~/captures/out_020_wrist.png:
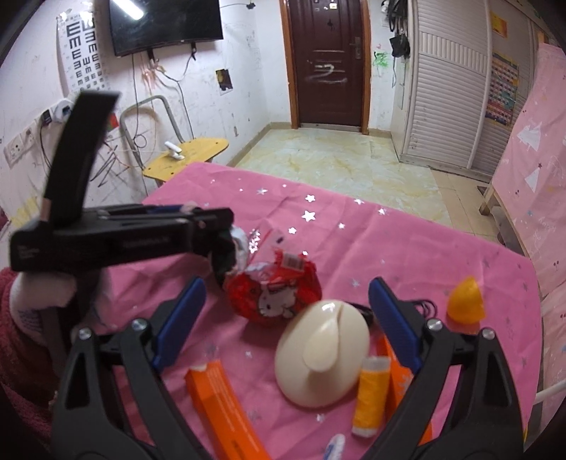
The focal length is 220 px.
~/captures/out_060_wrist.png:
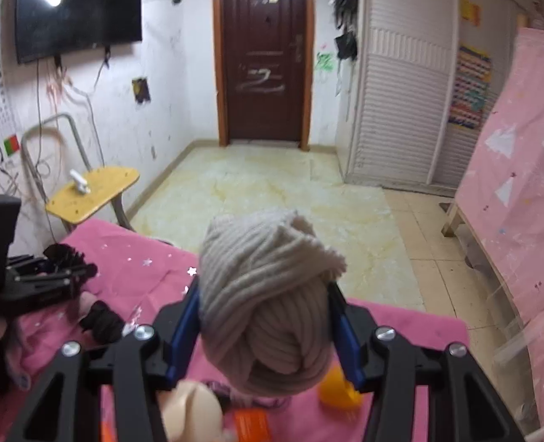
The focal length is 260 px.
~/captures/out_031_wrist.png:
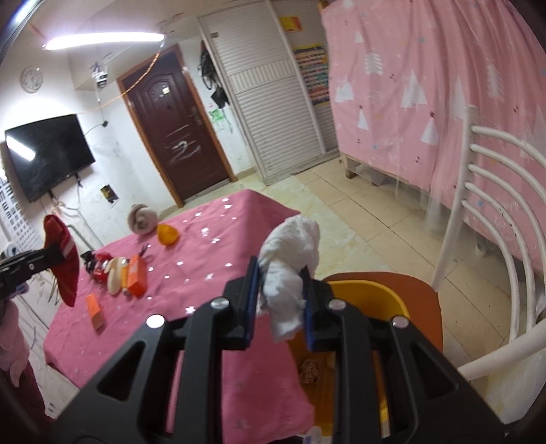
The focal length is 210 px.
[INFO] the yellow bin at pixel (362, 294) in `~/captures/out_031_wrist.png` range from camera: 0.29 metres
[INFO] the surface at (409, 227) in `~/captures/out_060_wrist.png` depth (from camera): 1.57 metres
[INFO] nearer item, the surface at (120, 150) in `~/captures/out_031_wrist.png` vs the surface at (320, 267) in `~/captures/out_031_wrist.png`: the surface at (320, 267) in `~/captures/out_031_wrist.png`
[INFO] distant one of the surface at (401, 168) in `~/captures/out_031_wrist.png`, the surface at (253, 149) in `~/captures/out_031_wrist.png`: the surface at (253, 149) in `~/captures/out_031_wrist.png`
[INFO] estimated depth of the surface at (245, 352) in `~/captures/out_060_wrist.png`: 0.11 metres
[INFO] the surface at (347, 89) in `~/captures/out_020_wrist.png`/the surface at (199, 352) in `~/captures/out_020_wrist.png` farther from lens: the surface at (347, 89) in `~/captures/out_020_wrist.png`
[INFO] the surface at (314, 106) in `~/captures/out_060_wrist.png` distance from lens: 2.24 metres
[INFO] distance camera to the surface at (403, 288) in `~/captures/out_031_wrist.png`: 0.45 metres
